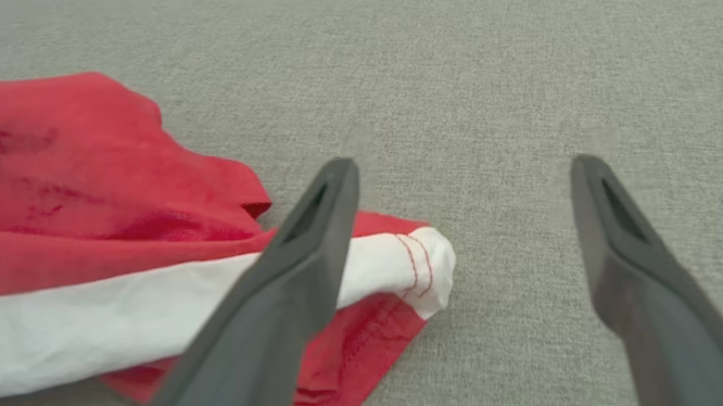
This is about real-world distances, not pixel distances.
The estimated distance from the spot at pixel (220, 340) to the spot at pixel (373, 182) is 176 mm.
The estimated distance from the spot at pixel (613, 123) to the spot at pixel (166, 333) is 208 mm.
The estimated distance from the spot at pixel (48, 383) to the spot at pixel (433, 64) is 224 mm.
